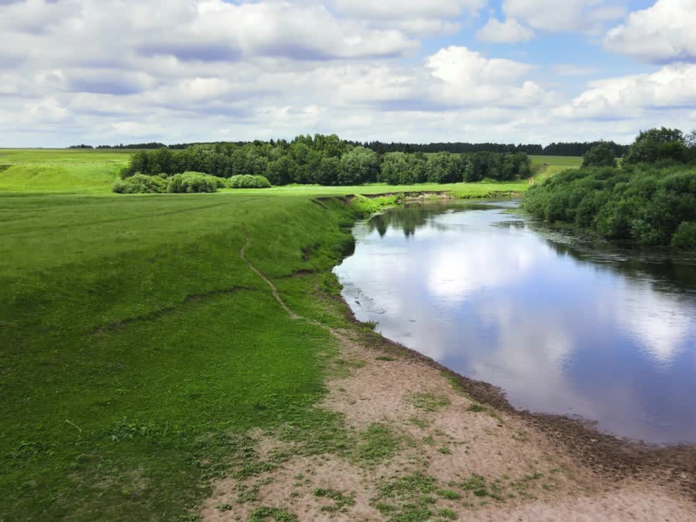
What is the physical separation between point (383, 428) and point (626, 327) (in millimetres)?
20984

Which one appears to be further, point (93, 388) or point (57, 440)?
point (93, 388)

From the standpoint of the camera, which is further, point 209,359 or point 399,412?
point 209,359

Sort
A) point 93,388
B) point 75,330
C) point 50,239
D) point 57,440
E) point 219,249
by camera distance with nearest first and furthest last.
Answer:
1. point 57,440
2. point 93,388
3. point 75,330
4. point 50,239
5. point 219,249

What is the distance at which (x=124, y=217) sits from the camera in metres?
48.0

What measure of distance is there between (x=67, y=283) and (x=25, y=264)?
2720 mm

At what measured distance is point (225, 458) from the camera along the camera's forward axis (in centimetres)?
1533

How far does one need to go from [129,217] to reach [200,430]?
36726mm

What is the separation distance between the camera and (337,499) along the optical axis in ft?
44.1

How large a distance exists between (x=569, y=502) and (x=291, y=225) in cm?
4745

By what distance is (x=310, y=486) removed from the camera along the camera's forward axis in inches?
554

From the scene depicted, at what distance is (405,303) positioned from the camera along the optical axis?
122ft

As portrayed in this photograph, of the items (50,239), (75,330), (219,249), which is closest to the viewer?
(75,330)

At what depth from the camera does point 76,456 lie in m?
14.8

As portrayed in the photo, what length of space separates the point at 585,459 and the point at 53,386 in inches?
713

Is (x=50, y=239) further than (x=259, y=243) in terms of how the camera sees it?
No

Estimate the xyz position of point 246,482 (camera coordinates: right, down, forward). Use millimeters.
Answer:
(-2713, 5993, 14185)

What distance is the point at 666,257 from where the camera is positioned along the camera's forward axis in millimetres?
53098

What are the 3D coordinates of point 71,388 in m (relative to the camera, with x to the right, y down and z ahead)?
(-9.49, 4.39, 18.48)

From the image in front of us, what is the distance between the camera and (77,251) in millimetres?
31176

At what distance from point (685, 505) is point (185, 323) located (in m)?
21.7

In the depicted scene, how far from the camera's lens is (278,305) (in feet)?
107

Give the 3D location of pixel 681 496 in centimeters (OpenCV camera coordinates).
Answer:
(967, 684, 1436)
